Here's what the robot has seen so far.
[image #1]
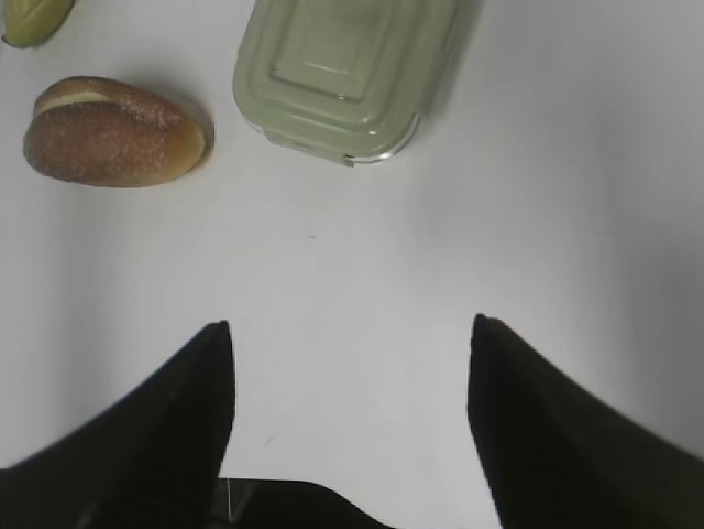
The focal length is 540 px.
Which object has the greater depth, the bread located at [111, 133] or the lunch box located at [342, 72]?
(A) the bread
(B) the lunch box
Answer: A
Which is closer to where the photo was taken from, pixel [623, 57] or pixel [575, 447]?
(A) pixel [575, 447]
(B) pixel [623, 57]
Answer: A
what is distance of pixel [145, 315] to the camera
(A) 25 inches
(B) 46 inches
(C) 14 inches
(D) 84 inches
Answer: C
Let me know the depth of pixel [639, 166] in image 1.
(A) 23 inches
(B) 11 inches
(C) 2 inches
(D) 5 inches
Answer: B
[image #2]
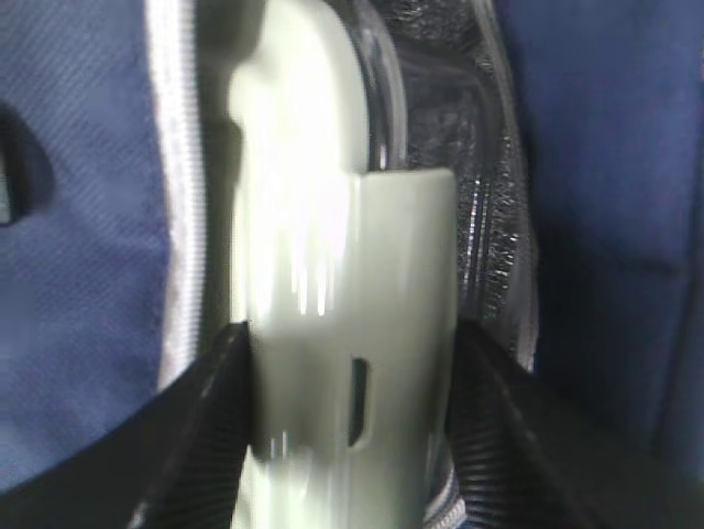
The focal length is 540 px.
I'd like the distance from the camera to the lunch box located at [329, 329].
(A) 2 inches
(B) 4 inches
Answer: B
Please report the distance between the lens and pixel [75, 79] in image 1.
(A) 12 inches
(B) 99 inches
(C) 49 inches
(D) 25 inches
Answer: A
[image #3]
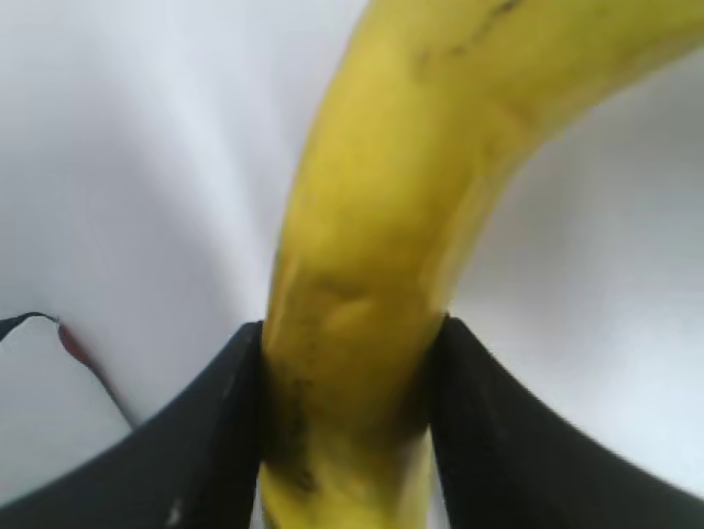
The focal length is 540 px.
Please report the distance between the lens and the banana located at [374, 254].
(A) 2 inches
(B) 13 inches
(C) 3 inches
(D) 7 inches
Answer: C
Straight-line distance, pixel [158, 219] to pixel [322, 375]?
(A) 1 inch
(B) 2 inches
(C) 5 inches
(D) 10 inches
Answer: C
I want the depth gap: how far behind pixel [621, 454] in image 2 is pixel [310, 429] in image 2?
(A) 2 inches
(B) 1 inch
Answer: B
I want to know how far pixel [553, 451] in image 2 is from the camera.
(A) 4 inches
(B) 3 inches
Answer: B
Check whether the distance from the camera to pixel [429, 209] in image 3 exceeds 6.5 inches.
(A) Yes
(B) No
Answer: B
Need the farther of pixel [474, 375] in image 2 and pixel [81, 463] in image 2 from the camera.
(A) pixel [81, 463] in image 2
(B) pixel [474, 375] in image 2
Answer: B
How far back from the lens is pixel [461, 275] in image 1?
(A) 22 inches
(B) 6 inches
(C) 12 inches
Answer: C
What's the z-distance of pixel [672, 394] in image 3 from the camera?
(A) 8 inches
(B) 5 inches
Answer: B
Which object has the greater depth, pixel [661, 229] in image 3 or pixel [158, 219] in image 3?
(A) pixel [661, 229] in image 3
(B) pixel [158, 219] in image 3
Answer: B
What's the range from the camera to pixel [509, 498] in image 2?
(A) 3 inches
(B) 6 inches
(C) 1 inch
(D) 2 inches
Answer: A
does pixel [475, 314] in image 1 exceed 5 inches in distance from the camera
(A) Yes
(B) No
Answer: A
